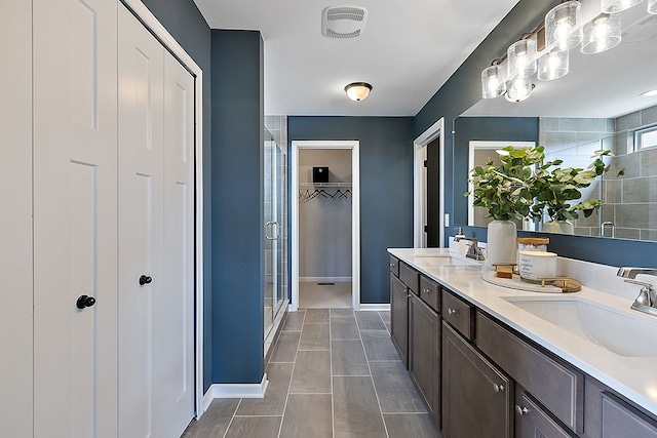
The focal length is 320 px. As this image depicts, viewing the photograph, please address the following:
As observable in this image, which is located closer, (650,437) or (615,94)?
(650,437)

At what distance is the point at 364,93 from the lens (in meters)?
2.97

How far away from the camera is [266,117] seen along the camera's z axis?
3938mm

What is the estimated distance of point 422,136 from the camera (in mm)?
3639

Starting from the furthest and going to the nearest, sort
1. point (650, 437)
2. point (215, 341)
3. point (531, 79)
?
point (215, 341), point (531, 79), point (650, 437)

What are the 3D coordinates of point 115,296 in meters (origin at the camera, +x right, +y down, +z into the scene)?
(-0.78, 0.28, 1.15)

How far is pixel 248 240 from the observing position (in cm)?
211

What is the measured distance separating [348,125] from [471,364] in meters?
3.23

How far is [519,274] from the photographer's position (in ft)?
4.93

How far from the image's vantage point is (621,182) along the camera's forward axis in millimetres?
1245

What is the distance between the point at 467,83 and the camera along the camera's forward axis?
97.8 inches

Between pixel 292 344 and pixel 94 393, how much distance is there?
2062 millimetres

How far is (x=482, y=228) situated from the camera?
2.41 meters

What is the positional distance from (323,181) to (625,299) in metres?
4.54

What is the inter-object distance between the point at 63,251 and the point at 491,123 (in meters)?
2.40

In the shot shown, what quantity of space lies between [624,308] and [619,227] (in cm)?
36

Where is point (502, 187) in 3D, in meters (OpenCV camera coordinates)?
(0.92, -0.17, 1.68)

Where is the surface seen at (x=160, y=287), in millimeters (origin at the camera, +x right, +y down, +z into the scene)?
(-792, 325, 1495)

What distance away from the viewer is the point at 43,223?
0.85 meters

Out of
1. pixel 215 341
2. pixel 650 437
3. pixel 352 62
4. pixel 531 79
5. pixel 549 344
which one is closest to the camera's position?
pixel 650 437

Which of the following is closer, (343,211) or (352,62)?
(352,62)

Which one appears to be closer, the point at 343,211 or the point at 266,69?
the point at 266,69

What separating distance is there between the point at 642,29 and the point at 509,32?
0.85m
